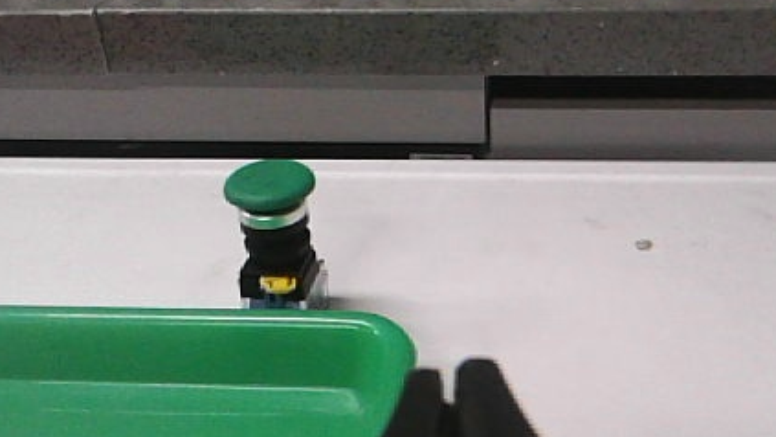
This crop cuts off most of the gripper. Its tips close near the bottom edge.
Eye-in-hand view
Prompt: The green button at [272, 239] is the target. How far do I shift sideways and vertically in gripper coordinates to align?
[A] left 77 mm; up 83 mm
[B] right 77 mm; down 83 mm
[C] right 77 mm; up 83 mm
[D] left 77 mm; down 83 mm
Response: D

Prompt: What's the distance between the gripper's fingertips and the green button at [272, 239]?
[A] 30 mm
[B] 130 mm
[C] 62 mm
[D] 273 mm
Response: D

